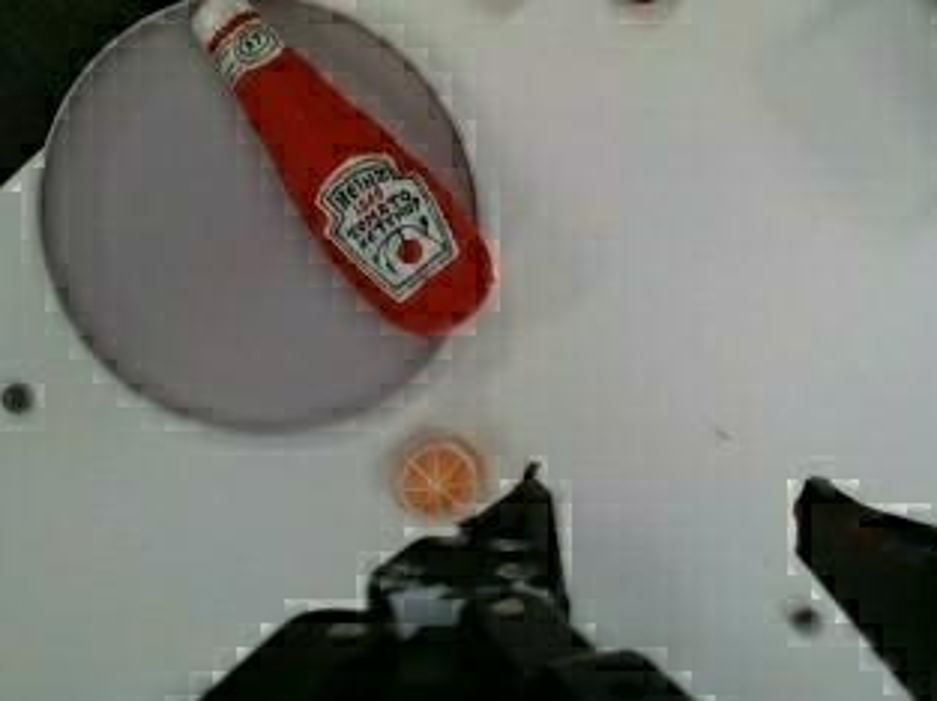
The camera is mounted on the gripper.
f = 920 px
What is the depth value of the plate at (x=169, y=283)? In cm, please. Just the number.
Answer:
51.8
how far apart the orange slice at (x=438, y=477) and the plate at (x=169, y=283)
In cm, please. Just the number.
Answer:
18.8
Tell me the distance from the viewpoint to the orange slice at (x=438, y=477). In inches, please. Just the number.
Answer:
21.4
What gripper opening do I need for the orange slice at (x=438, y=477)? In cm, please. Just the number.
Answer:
5.8
